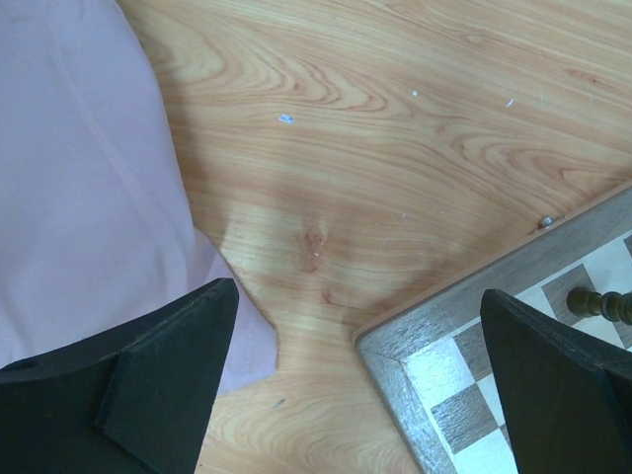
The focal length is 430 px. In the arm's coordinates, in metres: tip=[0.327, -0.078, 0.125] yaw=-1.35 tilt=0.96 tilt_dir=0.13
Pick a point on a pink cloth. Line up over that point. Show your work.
Pink cloth: pixel (41, 178)
Going straight down, the gripper lands at: (333, 286)
Gap right in the image ≈ -0.138 m
Gap up in the image ≈ 0.047 m
Image right, in the arm's axes = (cos(yaw), sin(yaw)) = (cos(-1.35), sin(-1.35)) = (0.219, -0.976)
Image up, in the arm's axes = (-sin(yaw), cos(yaw)) = (0.976, 0.219)
Move = gap right * image right + gap up * image up = -0.138 * (0.219, -0.976) + 0.047 * (0.976, 0.219) = (0.016, 0.145) m
Goal = tip + move = (0.327, -0.078) + (0.016, 0.145) = (0.343, 0.067) m
Distance to move = sqrt(0.016^2 + 0.145^2) = 0.146 m
Lined up already (within 0.02 m)? 0.146 >= 0.02, so no
